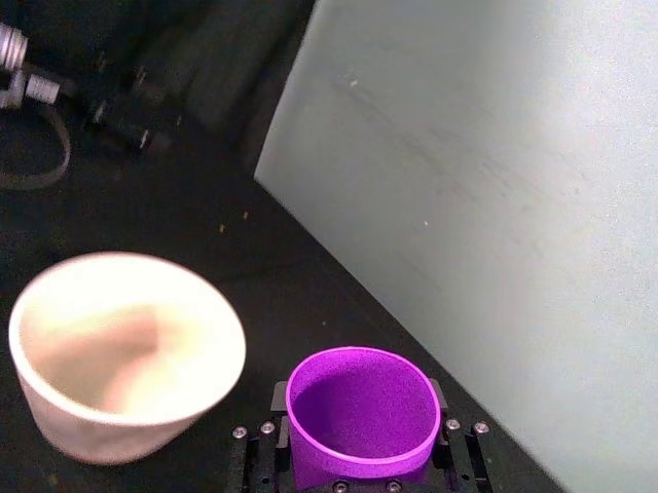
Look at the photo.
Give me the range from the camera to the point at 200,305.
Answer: Depth: 0.309 m.
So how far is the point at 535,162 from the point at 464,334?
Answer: Looks like 0.348 m.
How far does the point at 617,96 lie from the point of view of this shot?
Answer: Close to 0.617 m.
